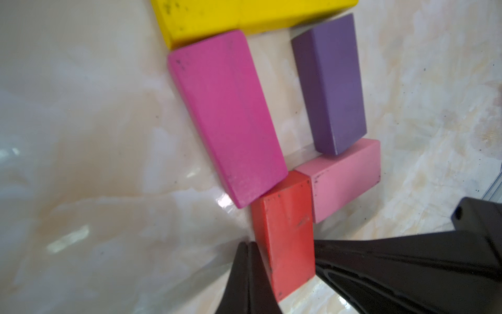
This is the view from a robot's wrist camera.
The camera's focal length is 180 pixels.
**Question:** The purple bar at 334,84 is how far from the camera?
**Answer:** The depth is 86 mm.

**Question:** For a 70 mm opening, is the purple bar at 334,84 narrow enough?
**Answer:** Yes

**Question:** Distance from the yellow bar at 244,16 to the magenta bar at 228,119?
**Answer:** approx 33 mm

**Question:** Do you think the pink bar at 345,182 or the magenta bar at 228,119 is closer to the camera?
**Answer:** Going with the magenta bar.

